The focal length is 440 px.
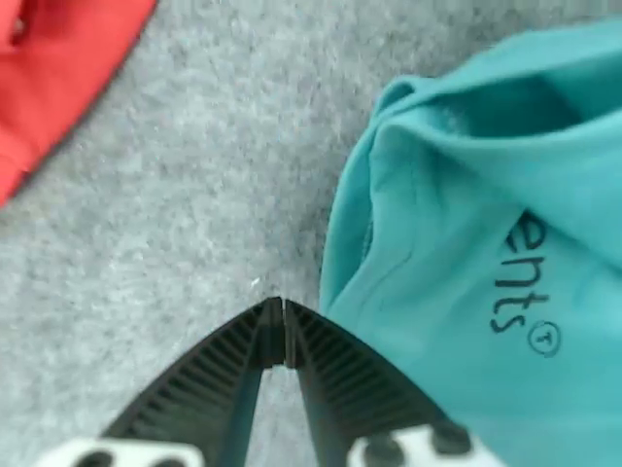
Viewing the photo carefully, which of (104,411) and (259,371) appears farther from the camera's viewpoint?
(104,411)

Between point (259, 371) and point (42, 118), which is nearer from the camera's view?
point (259, 371)

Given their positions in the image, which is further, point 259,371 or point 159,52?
point 159,52

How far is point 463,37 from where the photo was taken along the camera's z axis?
156mm

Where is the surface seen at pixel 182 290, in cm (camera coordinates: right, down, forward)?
(-4.7, 2.1, 16.2)

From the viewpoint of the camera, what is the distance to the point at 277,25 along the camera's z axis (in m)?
0.154

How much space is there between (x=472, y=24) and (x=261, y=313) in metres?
0.123

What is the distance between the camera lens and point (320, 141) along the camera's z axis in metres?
0.159

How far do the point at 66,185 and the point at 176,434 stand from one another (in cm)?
11.4

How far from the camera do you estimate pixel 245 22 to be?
15.4 centimetres

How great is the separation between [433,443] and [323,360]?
0.109ft

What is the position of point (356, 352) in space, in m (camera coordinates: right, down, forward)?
(0.011, 0.028, 0.104)

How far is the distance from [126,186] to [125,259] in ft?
0.087

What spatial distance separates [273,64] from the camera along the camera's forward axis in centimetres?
15.5

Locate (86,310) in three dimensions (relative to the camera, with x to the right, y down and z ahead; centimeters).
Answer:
(-8.2, 2.8, 16.2)

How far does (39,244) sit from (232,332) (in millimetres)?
94

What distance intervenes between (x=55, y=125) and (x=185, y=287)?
0.234 ft

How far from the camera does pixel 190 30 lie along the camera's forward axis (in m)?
0.154

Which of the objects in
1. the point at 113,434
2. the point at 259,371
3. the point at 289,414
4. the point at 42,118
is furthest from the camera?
the point at 289,414

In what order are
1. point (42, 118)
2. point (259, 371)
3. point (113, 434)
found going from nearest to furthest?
point (113, 434) → point (259, 371) → point (42, 118)

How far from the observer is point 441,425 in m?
0.079

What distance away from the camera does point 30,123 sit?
0.490 feet

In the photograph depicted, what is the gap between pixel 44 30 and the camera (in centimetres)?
14.7
